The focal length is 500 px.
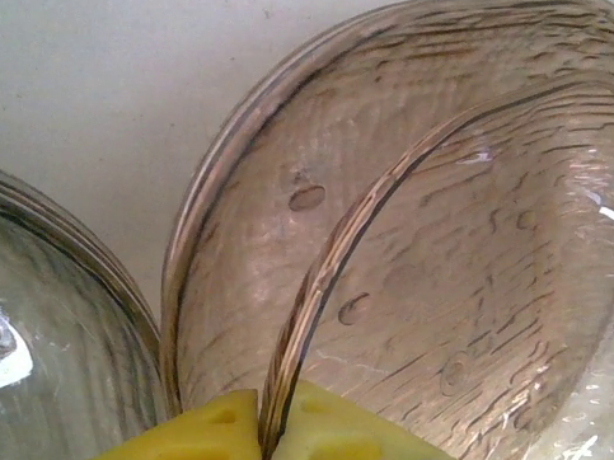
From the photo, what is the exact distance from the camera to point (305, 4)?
4.36 inches

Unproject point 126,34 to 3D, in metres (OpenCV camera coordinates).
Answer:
(-0.035, -0.038, 0.095)

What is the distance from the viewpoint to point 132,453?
0.065 meters

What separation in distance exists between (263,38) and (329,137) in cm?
2.6

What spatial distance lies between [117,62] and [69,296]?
1.84 inches

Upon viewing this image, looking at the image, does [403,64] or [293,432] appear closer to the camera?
[293,432]

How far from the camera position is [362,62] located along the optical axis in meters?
0.110

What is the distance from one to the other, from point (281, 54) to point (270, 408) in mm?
76

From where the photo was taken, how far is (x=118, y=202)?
0.349 feet

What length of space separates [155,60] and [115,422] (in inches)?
3.01

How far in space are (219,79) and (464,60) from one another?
2.32 inches

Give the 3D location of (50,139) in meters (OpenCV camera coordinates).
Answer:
(-0.051, -0.018, 0.095)

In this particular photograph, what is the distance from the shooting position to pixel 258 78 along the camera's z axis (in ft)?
0.366

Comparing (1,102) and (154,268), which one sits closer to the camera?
(1,102)

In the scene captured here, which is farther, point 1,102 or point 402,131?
point 402,131

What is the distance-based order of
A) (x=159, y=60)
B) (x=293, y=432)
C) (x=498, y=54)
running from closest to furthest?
(x=293, y=432) → (x=159, y=60) → (x=498, y=54)

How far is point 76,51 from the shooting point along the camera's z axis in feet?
0.301

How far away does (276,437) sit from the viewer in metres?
0.071

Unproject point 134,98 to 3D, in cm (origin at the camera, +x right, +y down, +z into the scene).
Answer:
(-3.6, -2.7, 10.0)

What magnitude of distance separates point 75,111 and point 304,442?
0.075 meters

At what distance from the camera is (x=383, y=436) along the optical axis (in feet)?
0.235

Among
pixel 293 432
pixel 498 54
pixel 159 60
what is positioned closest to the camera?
pixel 293 432

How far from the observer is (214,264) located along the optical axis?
0.334 ft
